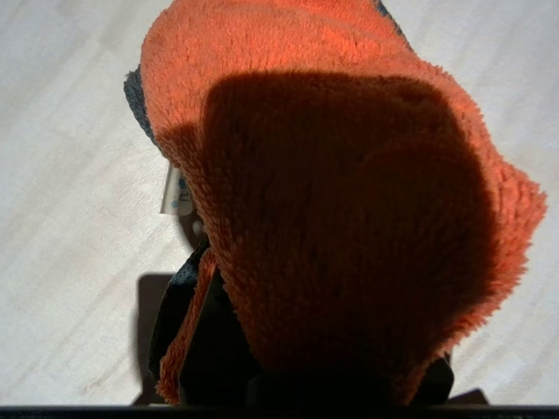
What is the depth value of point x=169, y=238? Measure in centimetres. I'd estimate 13.7 cm.
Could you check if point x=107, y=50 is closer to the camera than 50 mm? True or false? false
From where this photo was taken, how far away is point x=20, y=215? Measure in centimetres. The camera is 13.7 cm from point x=20, y=215.
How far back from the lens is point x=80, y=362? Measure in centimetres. Approximately 14.0 cm.
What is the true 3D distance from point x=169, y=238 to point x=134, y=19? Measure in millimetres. Roughly 80 mm.
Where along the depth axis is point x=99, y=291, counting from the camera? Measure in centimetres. Looks like 13.8 cm.
